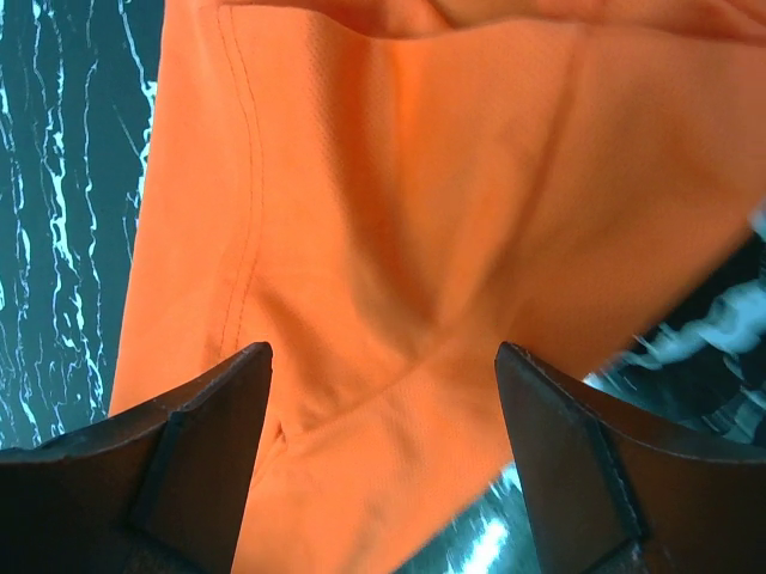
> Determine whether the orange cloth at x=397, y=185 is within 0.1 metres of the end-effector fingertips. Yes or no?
yes
